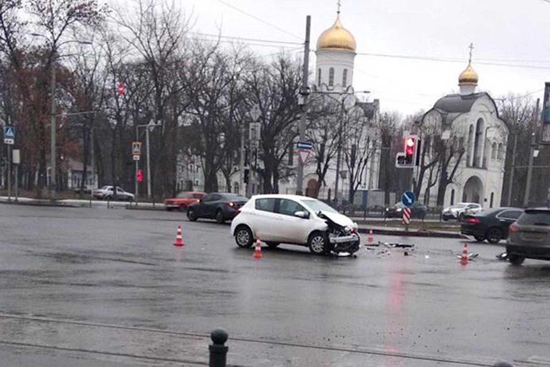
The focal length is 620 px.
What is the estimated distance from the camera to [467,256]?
61.0 feet

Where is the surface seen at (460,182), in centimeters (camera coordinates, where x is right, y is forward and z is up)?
(2341, 7769, 9)

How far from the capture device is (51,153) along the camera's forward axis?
4369 cm

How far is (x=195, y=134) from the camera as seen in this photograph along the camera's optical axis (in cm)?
5700

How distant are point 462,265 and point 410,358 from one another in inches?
411

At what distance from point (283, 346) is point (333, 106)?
48552mm

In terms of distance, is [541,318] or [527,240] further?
[527,240]

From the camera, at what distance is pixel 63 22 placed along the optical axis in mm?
43500

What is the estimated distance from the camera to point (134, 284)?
10.9 meters

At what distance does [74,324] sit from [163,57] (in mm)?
43200

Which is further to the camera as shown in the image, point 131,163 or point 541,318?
point 131,163

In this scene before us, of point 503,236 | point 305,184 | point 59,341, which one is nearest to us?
point 59,341

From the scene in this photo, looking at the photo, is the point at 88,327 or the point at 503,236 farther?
the point at 503,236

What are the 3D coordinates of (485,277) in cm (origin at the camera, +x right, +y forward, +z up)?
(483, 1415, -216)

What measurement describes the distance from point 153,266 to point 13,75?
1482 inches

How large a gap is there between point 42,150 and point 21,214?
1827 centimetres

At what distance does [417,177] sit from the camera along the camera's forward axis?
7269cm

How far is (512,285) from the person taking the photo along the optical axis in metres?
13.0

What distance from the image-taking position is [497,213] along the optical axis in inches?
1048

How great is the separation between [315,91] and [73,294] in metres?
43.0

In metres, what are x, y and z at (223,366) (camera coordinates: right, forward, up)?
(-0.33, 3.96, -1.17)

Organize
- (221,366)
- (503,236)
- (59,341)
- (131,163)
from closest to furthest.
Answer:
(221,366)
(59,341)
(503,236)
(131,163)

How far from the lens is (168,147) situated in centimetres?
5319
